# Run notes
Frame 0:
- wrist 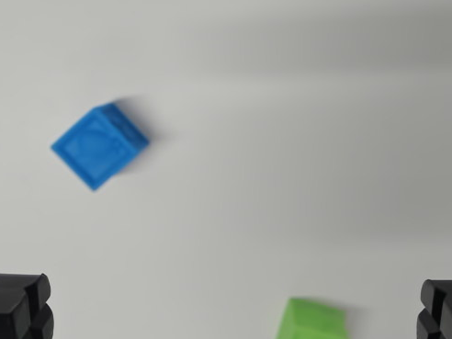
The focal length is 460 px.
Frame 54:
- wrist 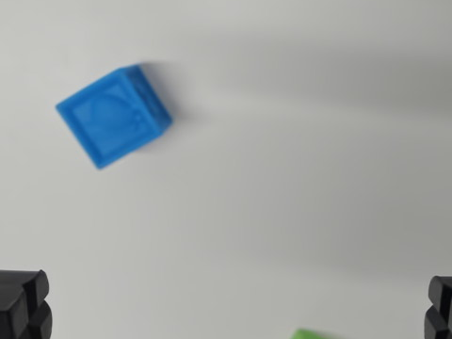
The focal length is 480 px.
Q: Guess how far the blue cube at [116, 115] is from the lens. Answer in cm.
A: 34.3cm.
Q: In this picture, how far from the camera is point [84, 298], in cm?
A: 43.4cm.
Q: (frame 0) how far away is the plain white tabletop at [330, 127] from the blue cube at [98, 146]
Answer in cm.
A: 21.4cm.
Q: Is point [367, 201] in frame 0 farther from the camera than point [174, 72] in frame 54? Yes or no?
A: Yes.
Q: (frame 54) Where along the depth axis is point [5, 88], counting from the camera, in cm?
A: 39.2cm.
